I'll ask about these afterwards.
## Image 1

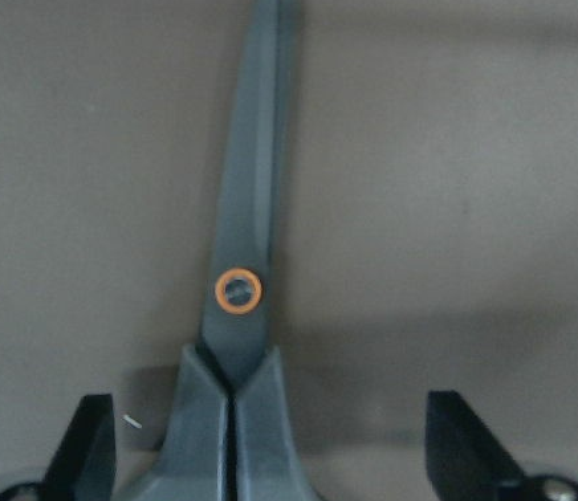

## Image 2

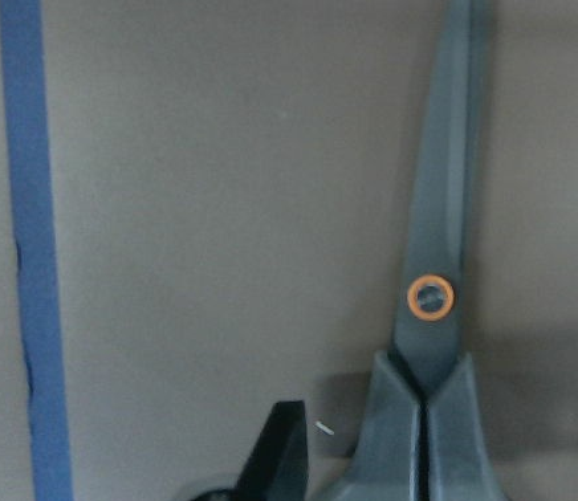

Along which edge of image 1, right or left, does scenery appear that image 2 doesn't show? Right.
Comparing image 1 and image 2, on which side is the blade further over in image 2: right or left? Right.
